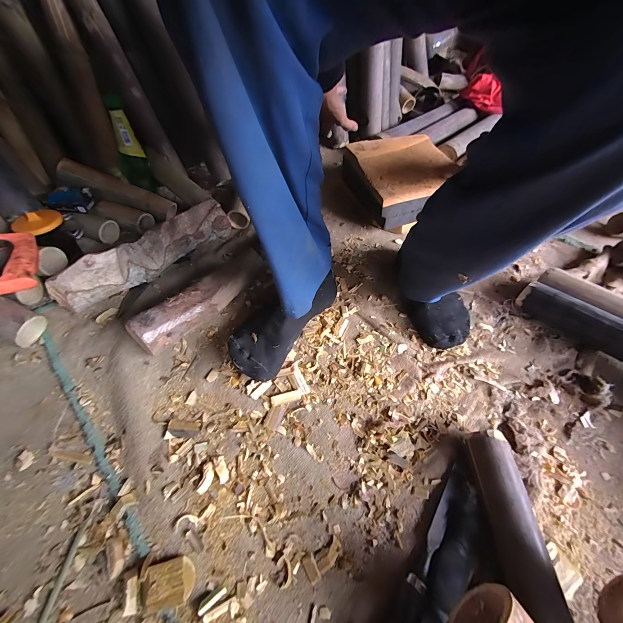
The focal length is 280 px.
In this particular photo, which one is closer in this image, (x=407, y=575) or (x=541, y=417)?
(x=407, y=575)

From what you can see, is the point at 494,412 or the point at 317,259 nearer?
the point at 317,259

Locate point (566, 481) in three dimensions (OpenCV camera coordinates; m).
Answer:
(0.340, 0.227, 0.369)

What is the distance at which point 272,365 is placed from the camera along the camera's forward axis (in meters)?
0.411

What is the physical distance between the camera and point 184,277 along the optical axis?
55.6 centimetres

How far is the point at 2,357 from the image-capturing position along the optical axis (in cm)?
43.6

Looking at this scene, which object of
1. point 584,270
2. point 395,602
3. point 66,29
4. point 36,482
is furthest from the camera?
point 66,29

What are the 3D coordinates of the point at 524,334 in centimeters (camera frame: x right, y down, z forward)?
(39.1, 4.2, 50.8)

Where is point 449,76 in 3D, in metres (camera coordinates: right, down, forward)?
(0.602, -1.026, 1.210)

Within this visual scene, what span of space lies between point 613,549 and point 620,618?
14.0 cm

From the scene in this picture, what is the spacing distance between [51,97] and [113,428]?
85.5 centimetres

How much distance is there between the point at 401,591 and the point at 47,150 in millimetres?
1121

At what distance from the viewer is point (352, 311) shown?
533mm

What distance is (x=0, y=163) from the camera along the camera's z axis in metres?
0.626

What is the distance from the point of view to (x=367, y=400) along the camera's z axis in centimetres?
43.0

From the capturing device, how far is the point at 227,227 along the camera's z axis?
0.588m

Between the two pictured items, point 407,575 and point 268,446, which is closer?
point 407,575

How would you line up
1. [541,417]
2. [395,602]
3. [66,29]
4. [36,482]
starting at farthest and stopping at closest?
[66,29], [541,417], [36,482], [395,602]

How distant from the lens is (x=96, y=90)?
26.66 inches

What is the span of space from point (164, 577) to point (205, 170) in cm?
86.4

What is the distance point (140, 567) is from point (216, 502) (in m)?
0.092

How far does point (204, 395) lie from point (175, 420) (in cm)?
4.9

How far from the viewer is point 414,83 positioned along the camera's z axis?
1.092 metres
